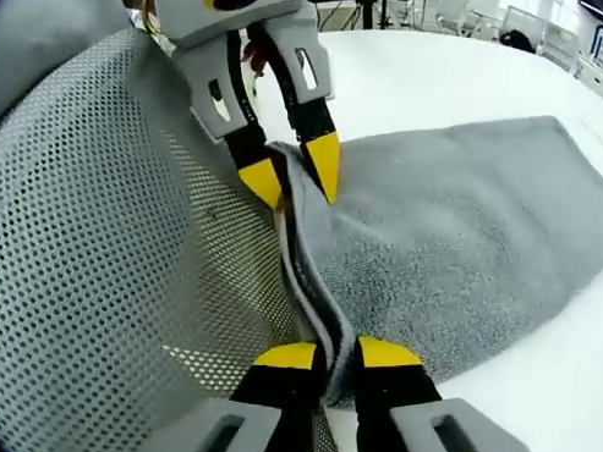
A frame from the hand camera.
| proximity winner the spot at pixel (461, 104) vs the spot at pixel (295, 20) | the spot at pixel (295, 20) |
| point-to-point distance the spot at pixel (459, 324)–the spot at pixel (502, 200) | 0.105m |
| the spot at pixel (175, 89) depth estimate | 0.158m |
| est. distance the spot at pixel (175, 89) to the spot at pixel (280, 58) | 0.087m |
| estimated depth of the spot at pixel (459, 324) | 0.109m |
| nearest to cam (the spot at pixel (502, 200)|the spot at pixel (280, 58)) | the spot at pixel (280, 58) |
| the spot at pixel (401, 263) observed depth | 0.133m |
